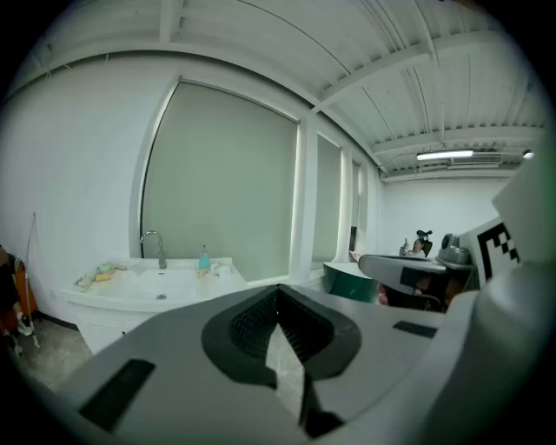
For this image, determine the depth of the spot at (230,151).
1141 millimetres
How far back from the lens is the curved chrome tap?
654 millimetres
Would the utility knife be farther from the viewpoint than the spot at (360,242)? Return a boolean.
utility knife not visible
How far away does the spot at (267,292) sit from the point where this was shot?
96 millimetres
